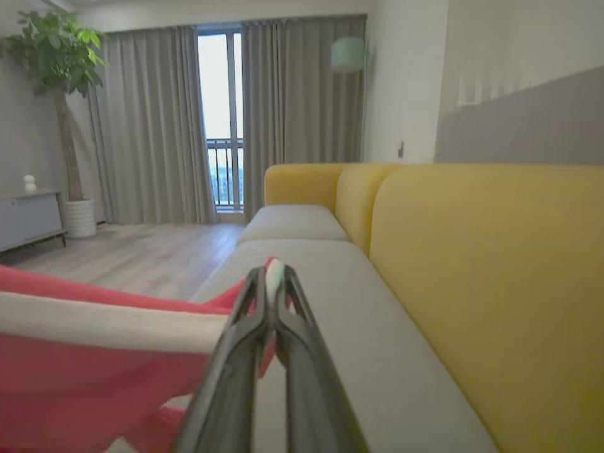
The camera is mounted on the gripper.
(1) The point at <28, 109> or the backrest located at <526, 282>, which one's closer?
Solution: the backrest located at <526, 282>
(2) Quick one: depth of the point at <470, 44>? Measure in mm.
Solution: 1430 mm
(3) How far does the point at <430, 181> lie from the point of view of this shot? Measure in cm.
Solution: 86.4 cm
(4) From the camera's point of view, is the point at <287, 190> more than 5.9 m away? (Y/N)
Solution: N
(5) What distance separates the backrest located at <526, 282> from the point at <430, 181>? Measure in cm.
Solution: 47.2 cm
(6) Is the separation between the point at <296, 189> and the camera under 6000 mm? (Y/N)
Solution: Y
